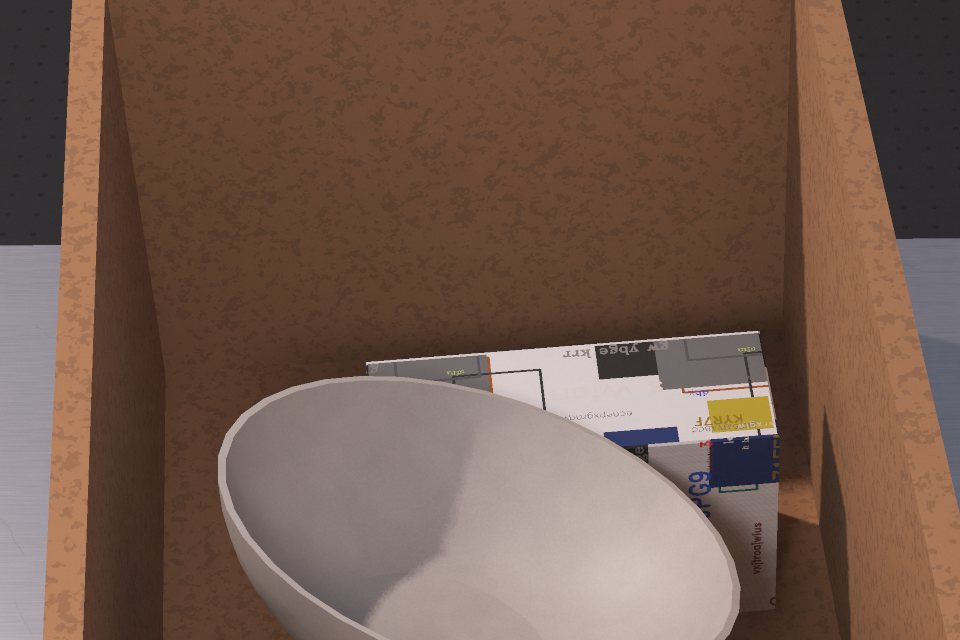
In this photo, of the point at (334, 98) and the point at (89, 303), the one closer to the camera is the point at (89, 303).
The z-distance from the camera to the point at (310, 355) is 1.45 meters.
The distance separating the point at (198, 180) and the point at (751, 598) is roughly 0.29 meters.
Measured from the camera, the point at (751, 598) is 1.33 meters away.
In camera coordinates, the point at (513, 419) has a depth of 1.26 meters.
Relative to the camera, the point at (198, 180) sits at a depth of 1.37 meters.
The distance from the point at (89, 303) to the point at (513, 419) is 0.18 meters.
